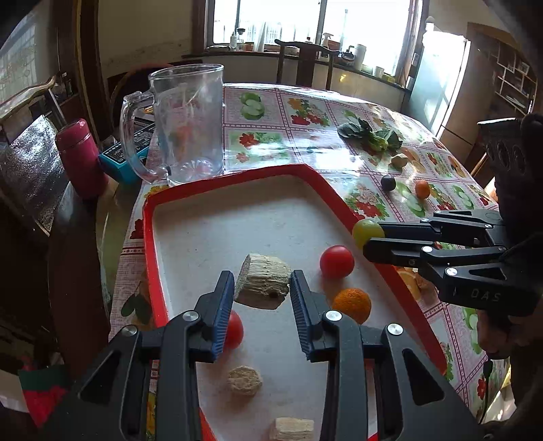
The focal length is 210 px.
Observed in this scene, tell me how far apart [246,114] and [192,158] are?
0.20 meters

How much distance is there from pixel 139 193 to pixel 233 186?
0.434ft

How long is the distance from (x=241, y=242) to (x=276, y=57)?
153.1 cm

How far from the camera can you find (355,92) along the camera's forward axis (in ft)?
4.45

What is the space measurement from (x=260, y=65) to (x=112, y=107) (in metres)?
1.24

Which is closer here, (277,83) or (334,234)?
(334,234)

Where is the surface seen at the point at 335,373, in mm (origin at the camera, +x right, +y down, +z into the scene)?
(23, 46, 49)

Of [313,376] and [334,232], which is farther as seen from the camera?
[334,232]

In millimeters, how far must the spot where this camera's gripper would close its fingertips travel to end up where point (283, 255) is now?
77

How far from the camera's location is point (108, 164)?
0.24m

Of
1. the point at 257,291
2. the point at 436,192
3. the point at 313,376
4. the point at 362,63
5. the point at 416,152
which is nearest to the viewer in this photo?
the point at 257,291

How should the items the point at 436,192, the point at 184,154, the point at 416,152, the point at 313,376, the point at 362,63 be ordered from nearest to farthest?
the point at 313,376 → the point at 184,154 → the point at 436,192 → the point at 416,152 → the point at 362,63

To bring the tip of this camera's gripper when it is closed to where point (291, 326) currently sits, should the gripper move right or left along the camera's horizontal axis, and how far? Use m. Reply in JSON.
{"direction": "right", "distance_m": 0.026}

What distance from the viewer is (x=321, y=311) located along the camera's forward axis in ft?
0.27

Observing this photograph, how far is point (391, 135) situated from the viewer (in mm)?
394

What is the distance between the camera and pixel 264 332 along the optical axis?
0.15 metres

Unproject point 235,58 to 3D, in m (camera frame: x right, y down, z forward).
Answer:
(-0.180, -1.179, 1.152)

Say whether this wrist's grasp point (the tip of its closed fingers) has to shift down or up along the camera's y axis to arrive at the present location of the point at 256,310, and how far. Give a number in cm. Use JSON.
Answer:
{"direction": "down", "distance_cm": 4.0}

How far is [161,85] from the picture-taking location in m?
0.15

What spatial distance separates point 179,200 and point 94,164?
7.55 inches

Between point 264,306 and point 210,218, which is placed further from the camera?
point 210,218

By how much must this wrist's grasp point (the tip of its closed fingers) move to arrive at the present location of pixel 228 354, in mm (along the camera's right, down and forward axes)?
(-25, 69, 9)

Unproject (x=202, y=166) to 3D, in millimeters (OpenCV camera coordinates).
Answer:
(-71, -67, 240)

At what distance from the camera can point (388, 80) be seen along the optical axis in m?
1.24

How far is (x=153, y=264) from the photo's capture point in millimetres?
163

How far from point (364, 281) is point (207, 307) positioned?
0.17 m

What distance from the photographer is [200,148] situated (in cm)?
22.3
